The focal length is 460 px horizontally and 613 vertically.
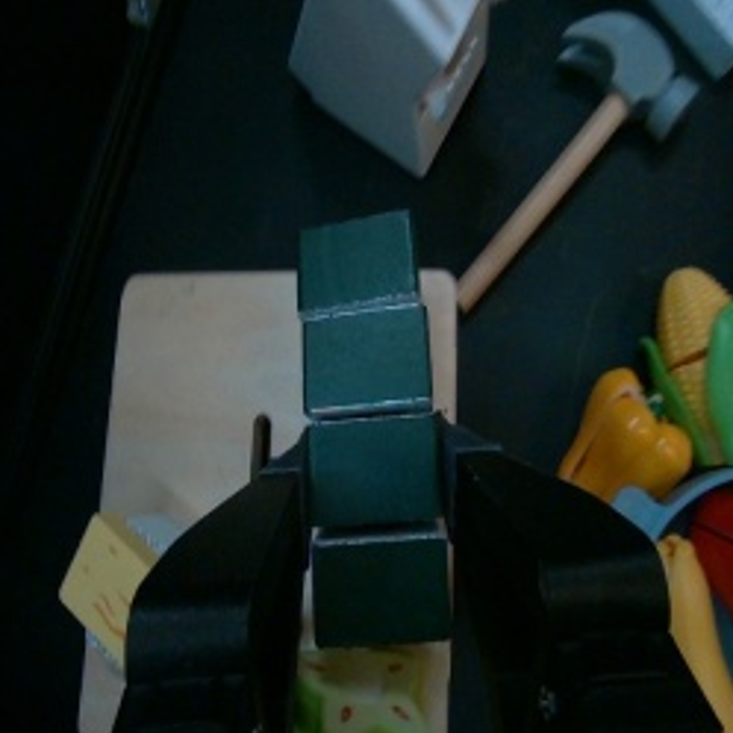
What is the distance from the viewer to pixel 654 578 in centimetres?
7.2

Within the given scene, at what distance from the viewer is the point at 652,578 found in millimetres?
72

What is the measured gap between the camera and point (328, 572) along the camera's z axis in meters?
0.118

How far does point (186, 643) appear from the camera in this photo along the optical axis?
0.069 m

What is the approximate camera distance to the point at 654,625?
72 mm

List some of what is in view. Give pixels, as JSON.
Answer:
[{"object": "yellow wedge", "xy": [104, 572]}, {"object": "toy hammer", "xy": [587, 139]}, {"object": "pale wooden board", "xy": [198, 363]}, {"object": "white box", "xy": [395, 69]}]
